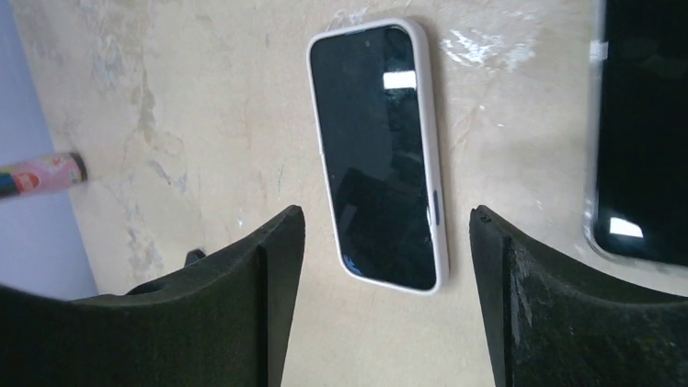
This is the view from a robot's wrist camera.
range to the white case located at [407, 24] from gripper tips ... 3.7 inches
fingertips to the phone located at [369, 61] ... 3.6 inches
